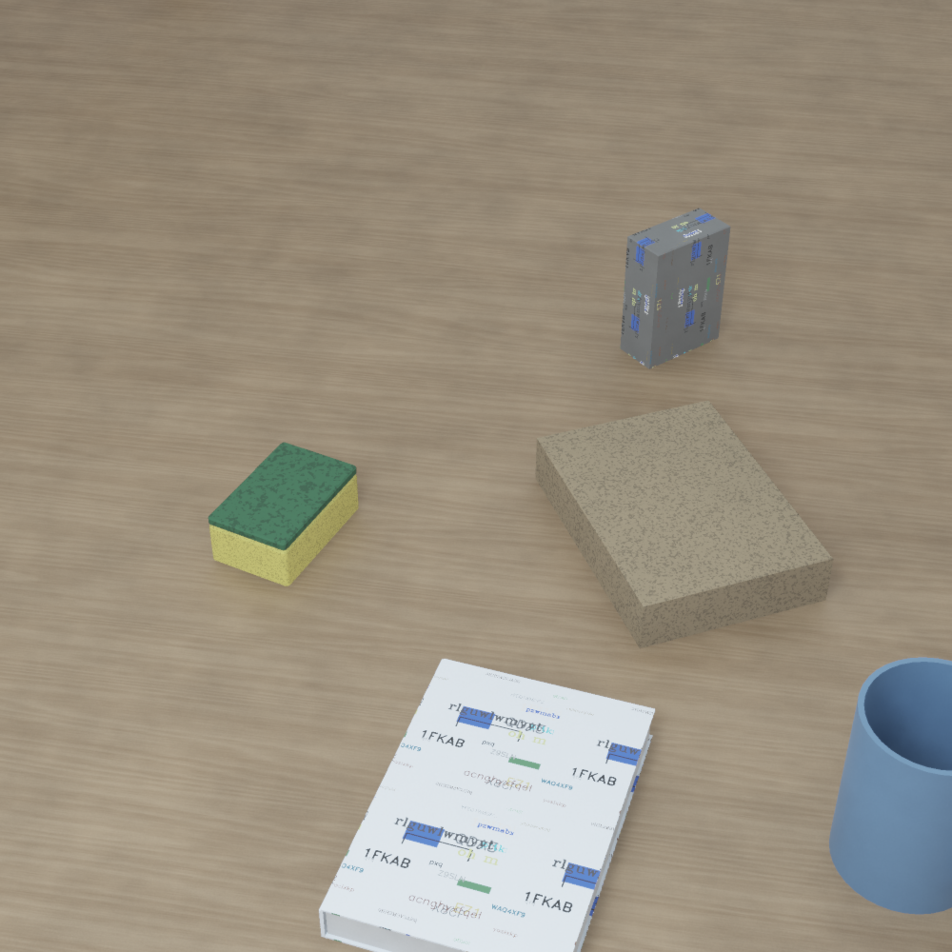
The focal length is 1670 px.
shallower of the box seen at (674,287) and the spot at pixel (500,921): spot at pixel (500,921)
dist the spot at pixel (201,755) to the book seen at (491,820) (inches): 7
estimated depth of the sponge seen at (284,513) (inches): 40
measured distance the box seen at (674,287) to the spot at pixel (340,900) (inches): 21
the book seen at (491,820) camera range (inches): 33
est. distance the spot at pixel (544,81) to the sponge seen at (284,513) (inches): 27
dist the spot at pixel (270,374) to the spot at pixel (780,146) (inches): 21
the spot at pixel (658,211) camera range (inches): 54
